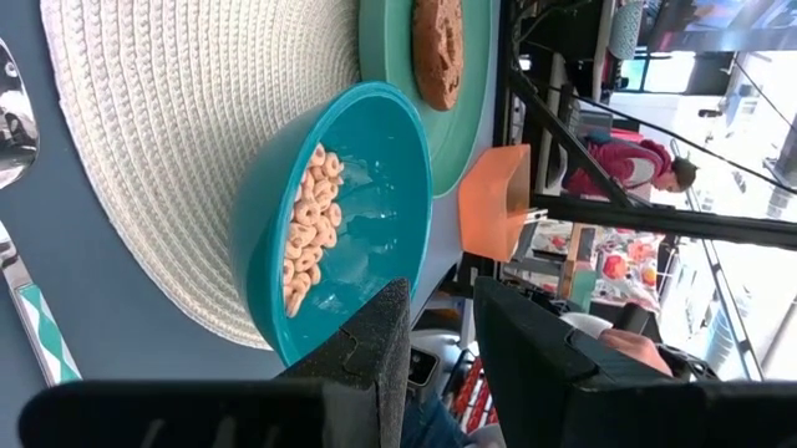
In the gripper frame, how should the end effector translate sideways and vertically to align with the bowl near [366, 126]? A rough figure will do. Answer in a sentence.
It's 3 centimetres to the left and 3 centimetres up in the gripper's frame.
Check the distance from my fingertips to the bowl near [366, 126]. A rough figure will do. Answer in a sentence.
Distance from the claw tips to the bowl near [366, 126] is estimated at 14 centimetres.
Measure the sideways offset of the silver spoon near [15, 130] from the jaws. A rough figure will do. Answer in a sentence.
The TCP must translate sideways to align with the silver spoon near [15, 130], by 12 centimetres to the left.
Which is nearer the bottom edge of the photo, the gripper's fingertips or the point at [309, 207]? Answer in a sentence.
The gripper's fingertips are closer to the bottom edge than the point at [309, 207].
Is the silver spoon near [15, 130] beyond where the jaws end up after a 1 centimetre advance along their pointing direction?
yes
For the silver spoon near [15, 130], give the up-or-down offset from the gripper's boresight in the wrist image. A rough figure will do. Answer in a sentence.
Relative to where the jaws point in the wrist view, the silver spoon near [15, 130] is 4 centimetres up.
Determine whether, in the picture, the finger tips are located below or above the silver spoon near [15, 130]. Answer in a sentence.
The finger tips appear below the silver spoon near [15, 130] in the picture.
